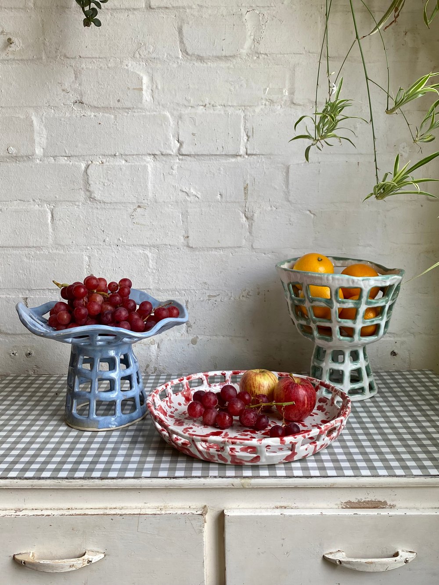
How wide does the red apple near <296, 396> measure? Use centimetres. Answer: 6.9
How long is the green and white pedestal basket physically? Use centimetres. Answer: 23.4
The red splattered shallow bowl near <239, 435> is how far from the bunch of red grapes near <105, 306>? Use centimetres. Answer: 27.5
